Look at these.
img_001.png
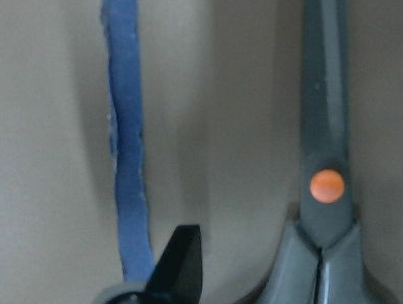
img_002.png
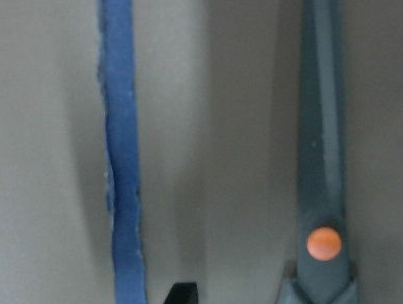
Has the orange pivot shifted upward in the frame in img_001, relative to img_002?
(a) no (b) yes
(b)
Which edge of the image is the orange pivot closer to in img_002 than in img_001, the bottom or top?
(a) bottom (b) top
(a)
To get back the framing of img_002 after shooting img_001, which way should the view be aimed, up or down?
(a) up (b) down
(a)
